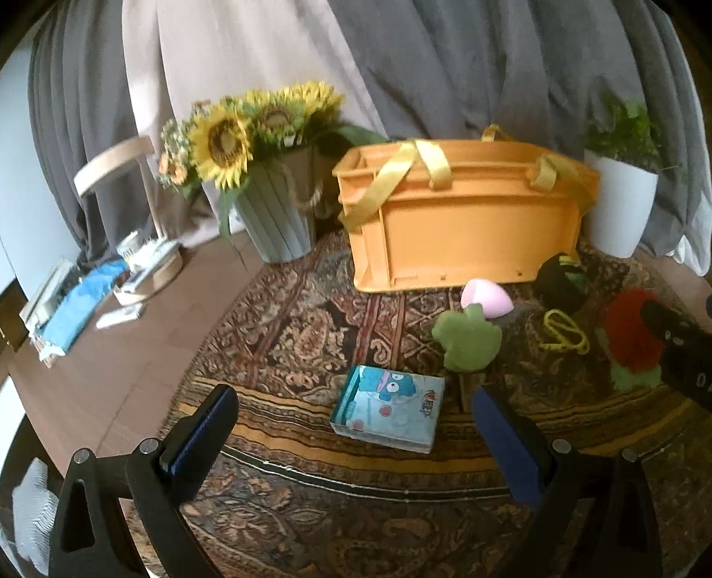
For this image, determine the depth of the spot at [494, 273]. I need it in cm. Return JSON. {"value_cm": 30}
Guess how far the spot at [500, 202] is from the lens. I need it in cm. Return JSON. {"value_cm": 25}
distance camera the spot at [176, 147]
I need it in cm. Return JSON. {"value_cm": 28}
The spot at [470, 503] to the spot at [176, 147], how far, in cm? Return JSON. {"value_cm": 47}
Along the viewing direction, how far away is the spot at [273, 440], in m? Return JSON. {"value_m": 0.19}
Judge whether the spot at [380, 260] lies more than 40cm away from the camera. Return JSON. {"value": false}
